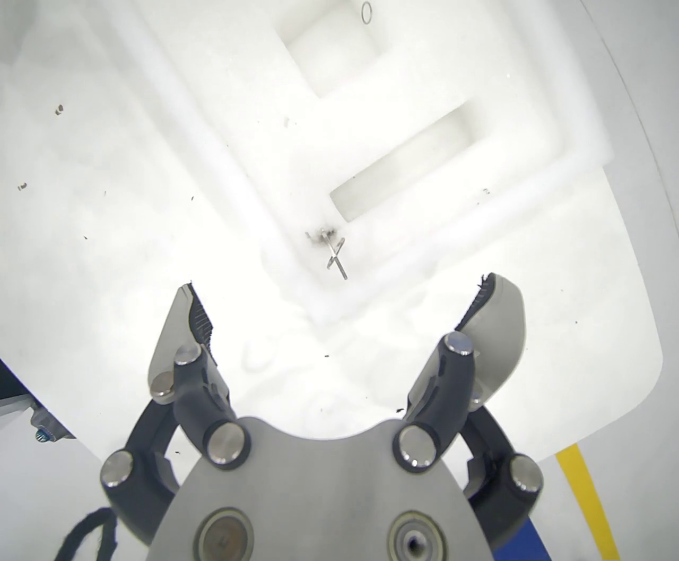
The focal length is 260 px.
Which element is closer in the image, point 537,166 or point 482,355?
point 482,355

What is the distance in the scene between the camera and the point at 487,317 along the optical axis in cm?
8.6

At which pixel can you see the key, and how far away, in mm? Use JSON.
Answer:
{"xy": [335, 256], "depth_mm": 164}

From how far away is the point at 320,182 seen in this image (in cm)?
15.4

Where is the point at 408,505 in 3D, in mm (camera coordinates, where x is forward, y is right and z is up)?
(48, 16, -47)

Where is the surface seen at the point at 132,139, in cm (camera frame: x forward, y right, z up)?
(18.6, -14.9, 10.2)

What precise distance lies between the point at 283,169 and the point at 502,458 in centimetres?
16.4

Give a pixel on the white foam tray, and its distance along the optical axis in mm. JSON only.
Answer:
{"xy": [557, 127], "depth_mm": 132}

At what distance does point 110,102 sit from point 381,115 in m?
0.202

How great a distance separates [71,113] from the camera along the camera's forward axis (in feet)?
0.601

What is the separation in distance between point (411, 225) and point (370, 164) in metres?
0.045

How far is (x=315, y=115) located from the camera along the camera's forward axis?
144 mm

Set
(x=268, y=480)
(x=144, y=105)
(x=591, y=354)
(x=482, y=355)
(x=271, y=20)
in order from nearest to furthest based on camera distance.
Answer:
(x=268, y=480)
(x=482, y=355)
(x=271, y=20)
(x=144, y=105)
(x=591, y=354)

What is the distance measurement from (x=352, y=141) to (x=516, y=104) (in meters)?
0.095

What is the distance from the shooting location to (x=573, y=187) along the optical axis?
161 millimetres

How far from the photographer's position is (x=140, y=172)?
0.193m

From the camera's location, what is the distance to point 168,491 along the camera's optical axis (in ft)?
0.206

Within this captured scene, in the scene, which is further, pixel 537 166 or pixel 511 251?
pixel 511 251

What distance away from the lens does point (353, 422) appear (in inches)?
9.65
